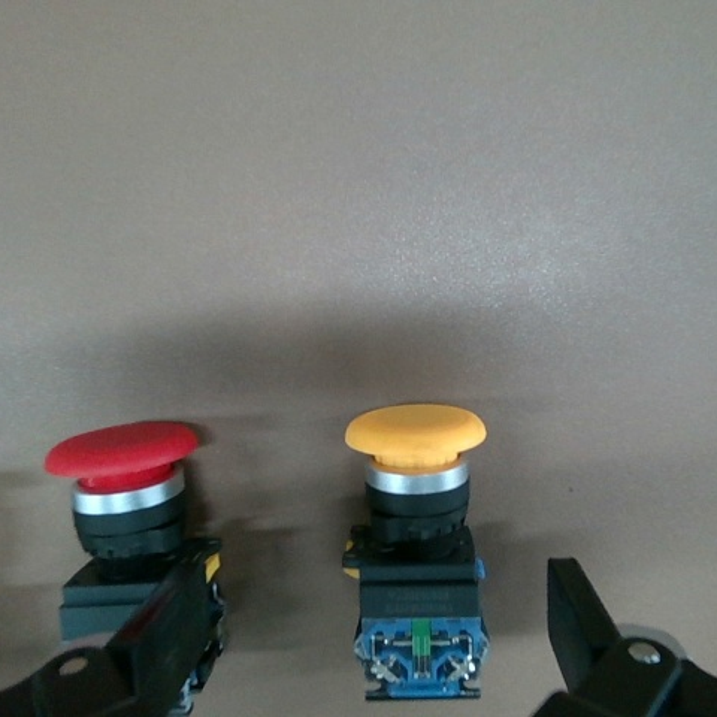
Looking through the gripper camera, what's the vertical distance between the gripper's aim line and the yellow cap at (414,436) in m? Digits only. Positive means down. -0.039
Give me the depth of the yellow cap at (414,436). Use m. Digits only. 0.159
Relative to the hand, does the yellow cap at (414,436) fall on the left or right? right
